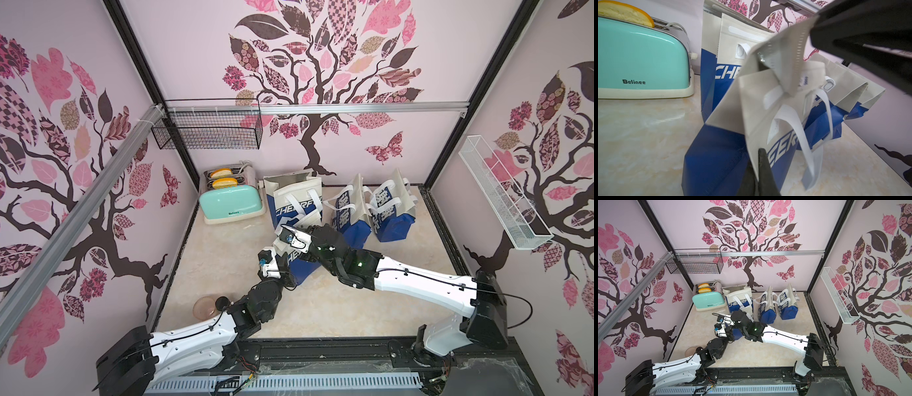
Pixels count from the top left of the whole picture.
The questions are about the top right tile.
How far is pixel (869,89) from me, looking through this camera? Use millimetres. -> 358 mm
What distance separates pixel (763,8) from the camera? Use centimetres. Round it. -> 49 cm
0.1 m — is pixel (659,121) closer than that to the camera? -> No
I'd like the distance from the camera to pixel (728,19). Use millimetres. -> 198 mm
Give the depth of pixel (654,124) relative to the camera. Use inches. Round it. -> 11 in
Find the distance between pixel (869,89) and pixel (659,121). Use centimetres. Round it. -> 64 cm
